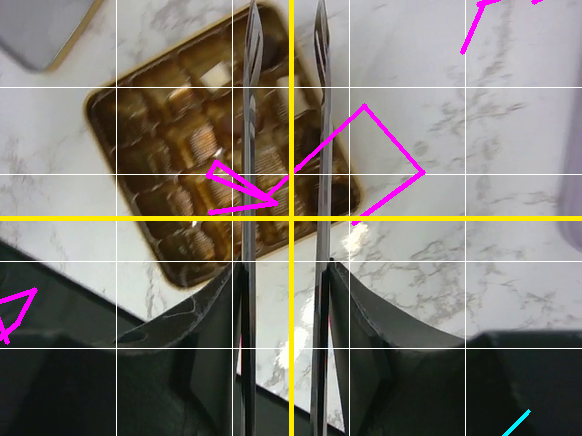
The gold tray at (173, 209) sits 32.2cm from the camera.
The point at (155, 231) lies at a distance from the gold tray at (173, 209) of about 2.9cm.
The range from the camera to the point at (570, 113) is 30.5cm.
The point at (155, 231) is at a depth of 30.1cm.
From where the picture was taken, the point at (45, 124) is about 34.8cm away.
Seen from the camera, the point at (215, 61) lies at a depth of 29.3cm.
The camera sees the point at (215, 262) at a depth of 31.6cm.
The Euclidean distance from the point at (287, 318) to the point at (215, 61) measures 24.4cm.
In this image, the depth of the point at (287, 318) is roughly 35.1cm.
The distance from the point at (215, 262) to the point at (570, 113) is 33.7cm.
